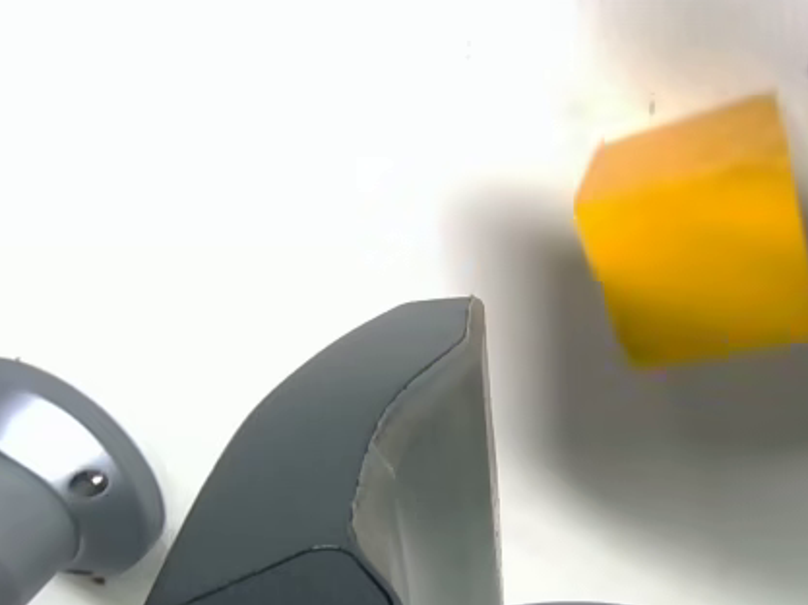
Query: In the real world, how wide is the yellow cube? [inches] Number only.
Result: 1.6
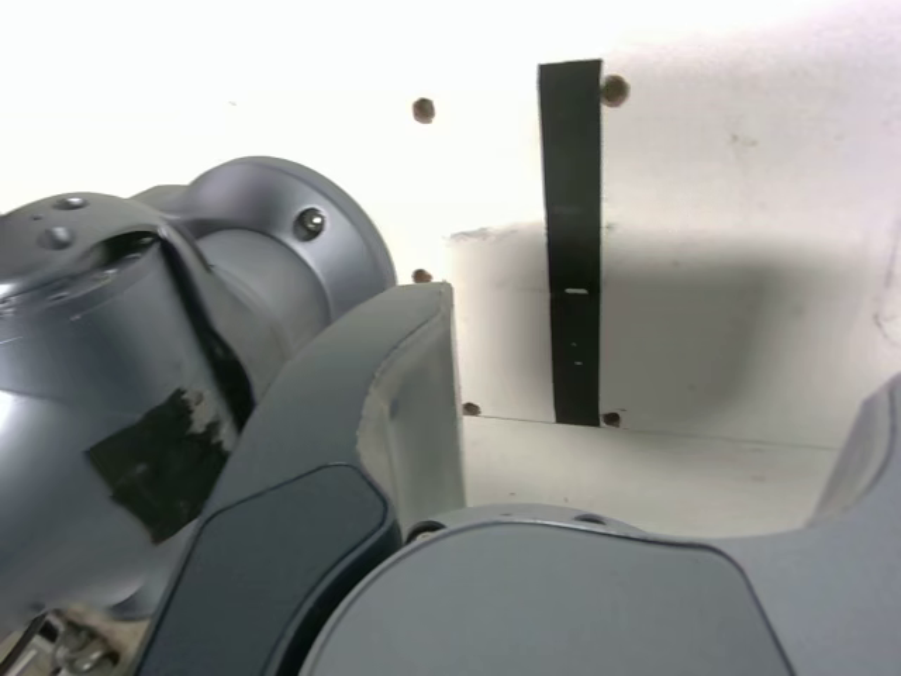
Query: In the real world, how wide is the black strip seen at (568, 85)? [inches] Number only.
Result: 0.7
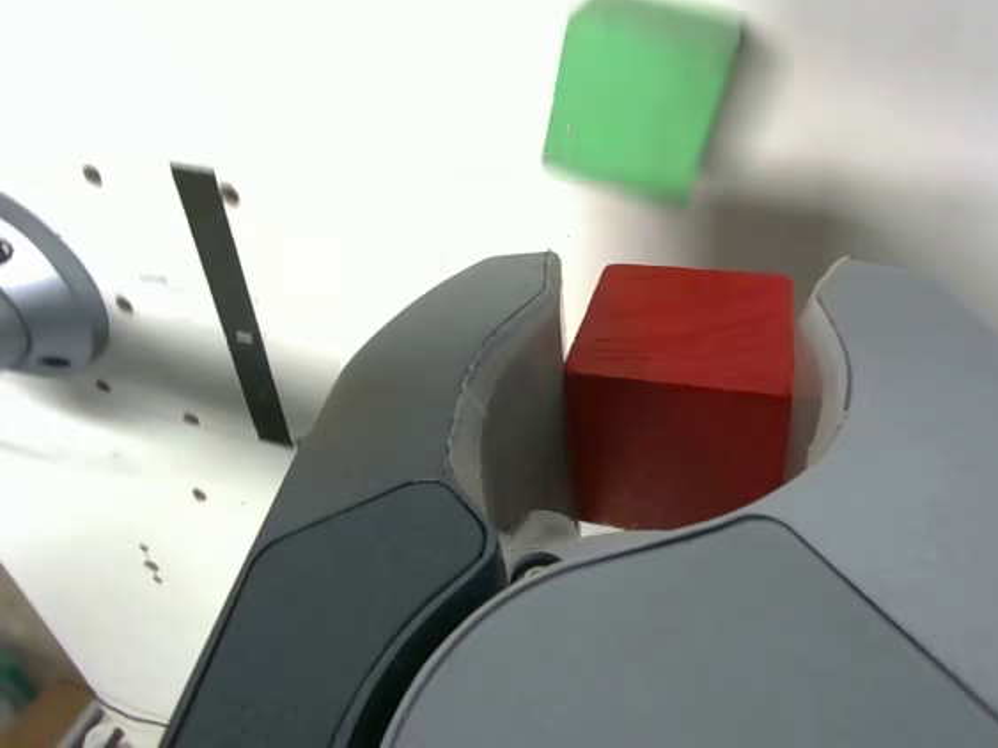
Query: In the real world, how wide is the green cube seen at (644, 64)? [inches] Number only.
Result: 1.5
